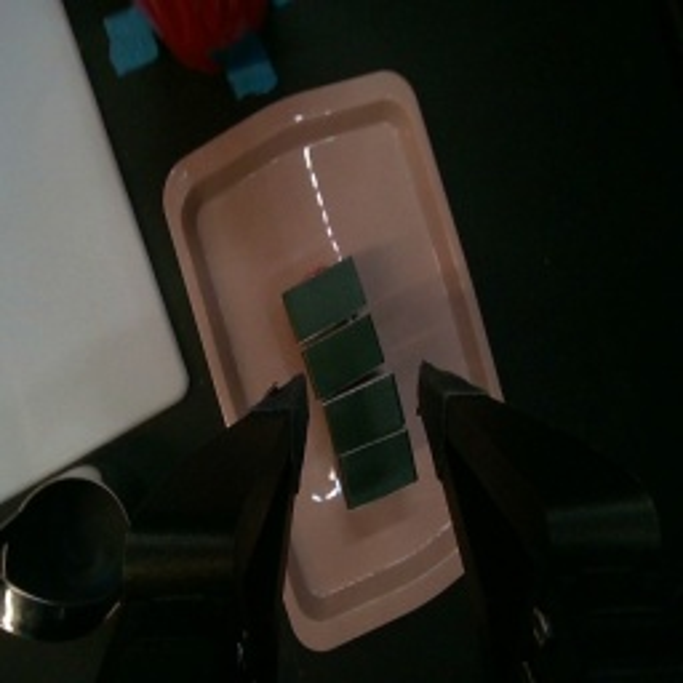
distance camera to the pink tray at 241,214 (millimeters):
237
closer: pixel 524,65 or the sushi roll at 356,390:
sushi roll at 356,390
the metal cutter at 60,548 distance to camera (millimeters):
215
